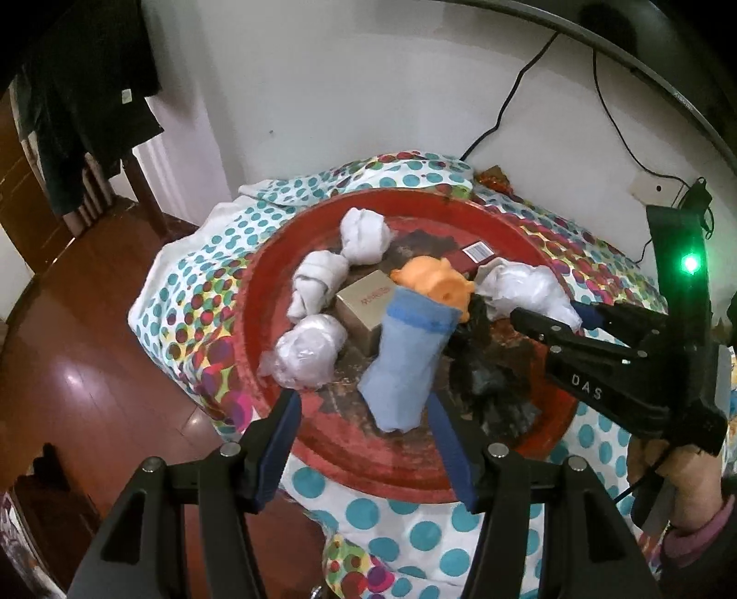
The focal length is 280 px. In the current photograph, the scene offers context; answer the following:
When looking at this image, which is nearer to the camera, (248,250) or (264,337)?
(264,337)

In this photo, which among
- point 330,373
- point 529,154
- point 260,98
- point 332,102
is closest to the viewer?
point 330,373

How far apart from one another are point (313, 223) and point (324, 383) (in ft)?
0.59

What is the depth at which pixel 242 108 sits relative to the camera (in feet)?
1.69

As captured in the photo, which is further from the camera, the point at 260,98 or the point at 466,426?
the point at 260,98

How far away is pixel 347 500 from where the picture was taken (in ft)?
0.57

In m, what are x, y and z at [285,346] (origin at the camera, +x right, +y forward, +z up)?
(-0.058, 0.205, -0.021)

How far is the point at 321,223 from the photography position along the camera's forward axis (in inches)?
12.10

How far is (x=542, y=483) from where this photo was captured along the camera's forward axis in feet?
0.20

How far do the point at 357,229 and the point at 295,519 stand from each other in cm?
76.0

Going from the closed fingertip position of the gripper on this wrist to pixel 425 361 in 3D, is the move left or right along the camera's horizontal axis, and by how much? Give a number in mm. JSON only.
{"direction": "right", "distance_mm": 40}

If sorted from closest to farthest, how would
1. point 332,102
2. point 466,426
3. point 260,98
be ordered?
point 466,426 → point 332,102 → point 260,98

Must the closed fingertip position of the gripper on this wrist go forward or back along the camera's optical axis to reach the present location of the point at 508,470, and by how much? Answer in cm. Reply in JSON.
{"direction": "back", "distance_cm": 6.6}

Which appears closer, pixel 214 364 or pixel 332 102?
pixel 214 364

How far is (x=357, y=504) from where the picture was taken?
0.17 m

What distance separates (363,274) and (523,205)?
0.32m

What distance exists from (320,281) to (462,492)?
191mm

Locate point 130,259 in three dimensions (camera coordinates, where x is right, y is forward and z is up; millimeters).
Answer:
(-1295, 1152, 324)

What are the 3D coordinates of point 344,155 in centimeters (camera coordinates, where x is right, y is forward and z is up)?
(-4.0, 52.3, 34.1)

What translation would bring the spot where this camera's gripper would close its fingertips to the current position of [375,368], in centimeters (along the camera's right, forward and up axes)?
(0.8, 6.4, -0.1)

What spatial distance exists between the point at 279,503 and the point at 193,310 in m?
0.59

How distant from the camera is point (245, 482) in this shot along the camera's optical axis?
0.211 ft

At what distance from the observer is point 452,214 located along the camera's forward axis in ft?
1.07

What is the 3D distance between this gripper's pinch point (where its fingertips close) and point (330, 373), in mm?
83

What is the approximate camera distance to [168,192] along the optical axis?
1.01 metres

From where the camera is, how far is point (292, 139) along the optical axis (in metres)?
0.54

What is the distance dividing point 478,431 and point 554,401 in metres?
0.17
